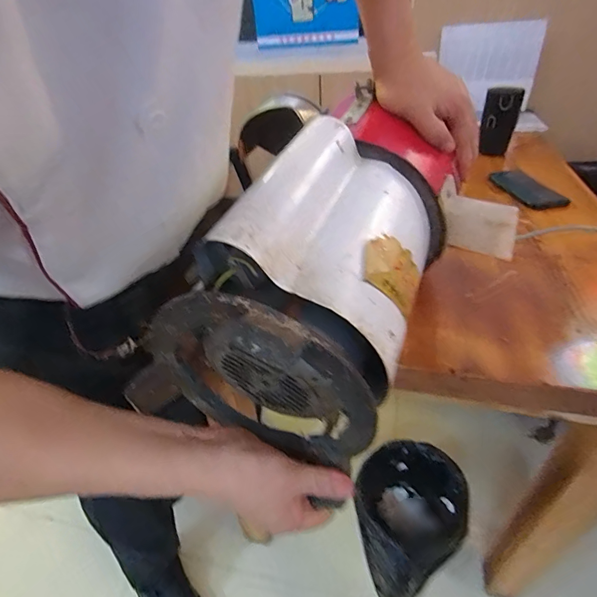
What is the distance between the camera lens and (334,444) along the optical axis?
0.35m

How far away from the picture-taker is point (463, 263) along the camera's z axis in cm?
59.8

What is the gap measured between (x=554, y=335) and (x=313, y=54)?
1273mm

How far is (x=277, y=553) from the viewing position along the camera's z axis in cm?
93.8

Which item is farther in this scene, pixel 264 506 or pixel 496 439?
pixel 496 439

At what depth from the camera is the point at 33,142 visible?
0.18 metres

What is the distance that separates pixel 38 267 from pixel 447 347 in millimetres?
410

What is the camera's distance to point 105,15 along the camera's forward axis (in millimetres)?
178

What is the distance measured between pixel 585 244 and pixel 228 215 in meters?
0.60

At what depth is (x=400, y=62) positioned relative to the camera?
0.40 metres

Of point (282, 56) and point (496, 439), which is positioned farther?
point (282, 56)

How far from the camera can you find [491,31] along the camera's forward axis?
3.665 feet

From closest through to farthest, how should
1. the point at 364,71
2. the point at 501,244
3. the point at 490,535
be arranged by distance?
the point at 501,244 → the point at 490,535 → the point at 364,71

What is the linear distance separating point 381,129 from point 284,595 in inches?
39.60

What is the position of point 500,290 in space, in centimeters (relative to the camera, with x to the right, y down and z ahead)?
(28.2, -1.1, 53.4)

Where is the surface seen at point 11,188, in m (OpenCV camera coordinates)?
(-0.143, -0.055, 0.191)

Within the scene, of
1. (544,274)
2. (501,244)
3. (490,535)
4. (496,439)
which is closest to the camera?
(501,244)

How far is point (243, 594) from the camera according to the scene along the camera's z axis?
908mm

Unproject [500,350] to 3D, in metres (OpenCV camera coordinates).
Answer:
(0.234, 0.060, 0.444)

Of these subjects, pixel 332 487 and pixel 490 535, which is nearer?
pixel 332 487

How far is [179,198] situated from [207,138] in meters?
0.06

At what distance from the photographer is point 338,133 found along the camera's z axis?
0.37 meters

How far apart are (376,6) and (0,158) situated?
38.5cm
